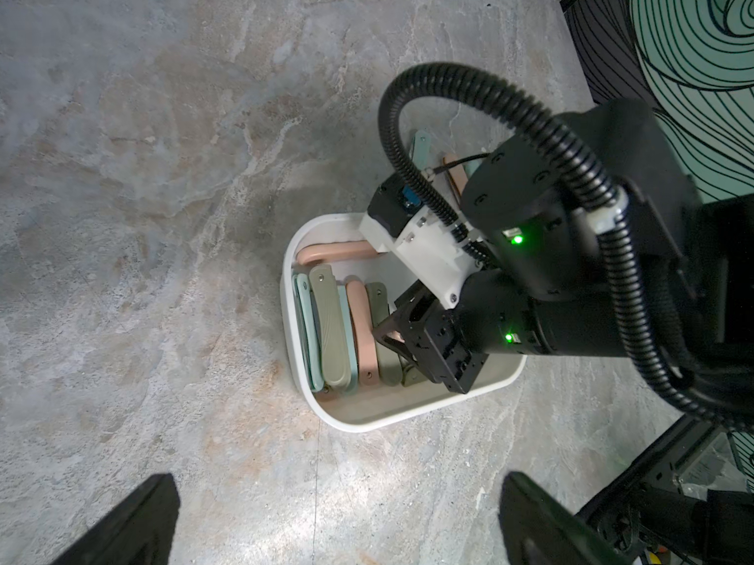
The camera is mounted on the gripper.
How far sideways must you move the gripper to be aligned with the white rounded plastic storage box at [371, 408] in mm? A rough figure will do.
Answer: right by 32
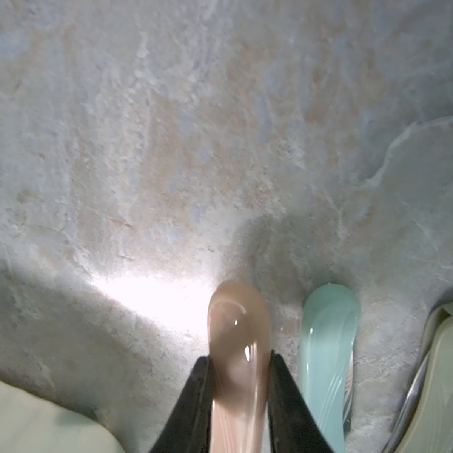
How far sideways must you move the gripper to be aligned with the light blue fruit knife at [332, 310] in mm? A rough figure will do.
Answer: right by 40
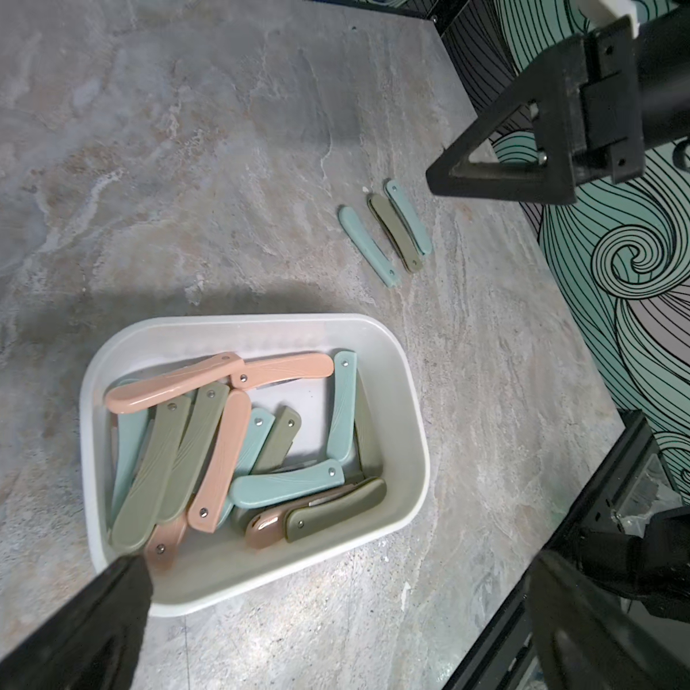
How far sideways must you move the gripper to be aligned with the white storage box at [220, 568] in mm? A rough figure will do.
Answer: left by 73
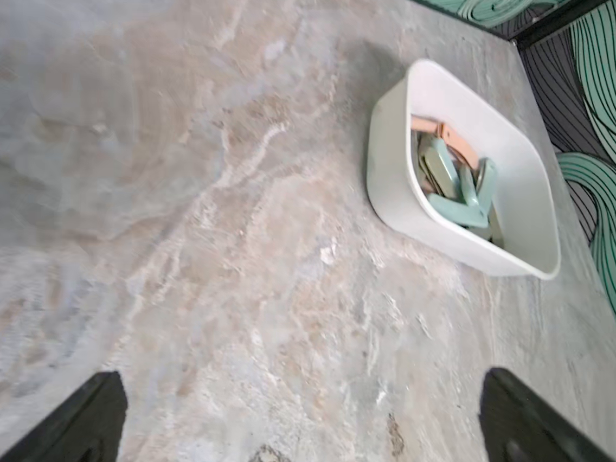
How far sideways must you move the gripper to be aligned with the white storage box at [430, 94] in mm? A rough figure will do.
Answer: right by 145
